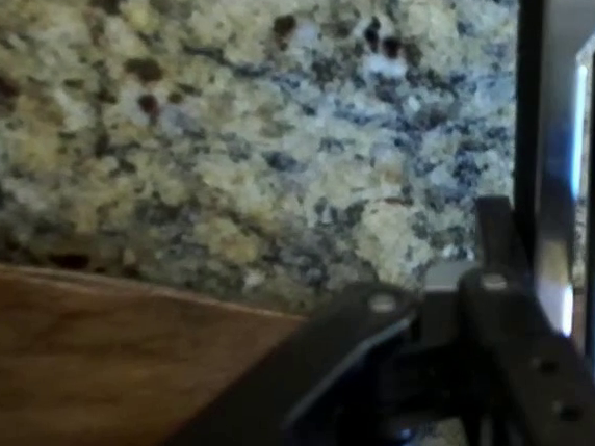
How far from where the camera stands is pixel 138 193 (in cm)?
19.7

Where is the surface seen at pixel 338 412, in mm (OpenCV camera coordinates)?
(6, 25, 106)

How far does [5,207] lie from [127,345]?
1.73 inches

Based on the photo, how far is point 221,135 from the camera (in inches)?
7.56

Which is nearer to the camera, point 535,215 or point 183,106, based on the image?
point 535,215

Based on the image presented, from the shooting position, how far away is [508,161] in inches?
7.72

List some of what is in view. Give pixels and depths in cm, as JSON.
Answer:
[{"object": "dark-brown wooden spatula", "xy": [19, 393], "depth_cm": 20.1}]

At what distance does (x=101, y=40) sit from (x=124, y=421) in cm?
9.3

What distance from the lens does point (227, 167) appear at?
0.195 meters

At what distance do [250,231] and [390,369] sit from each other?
91mm

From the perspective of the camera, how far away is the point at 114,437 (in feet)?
0.673

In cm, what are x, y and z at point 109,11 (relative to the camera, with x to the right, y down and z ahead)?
(-4.2, -4.8, 18.1)

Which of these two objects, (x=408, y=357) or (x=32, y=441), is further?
(x=32, y=441)

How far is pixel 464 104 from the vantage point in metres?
0.190

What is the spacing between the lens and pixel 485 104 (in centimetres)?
19.0

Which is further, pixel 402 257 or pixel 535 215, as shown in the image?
pixel 402 257

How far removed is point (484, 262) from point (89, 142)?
0.339 ft

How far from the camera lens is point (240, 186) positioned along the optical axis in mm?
197
